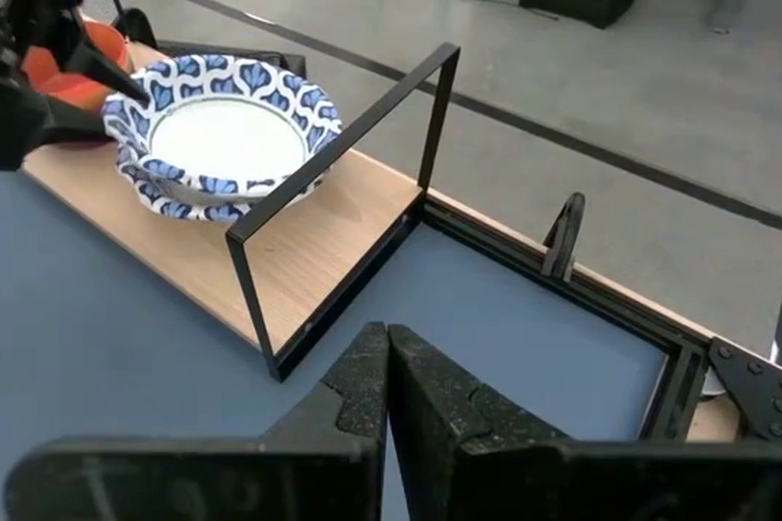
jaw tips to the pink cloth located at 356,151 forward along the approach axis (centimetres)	not in this picture
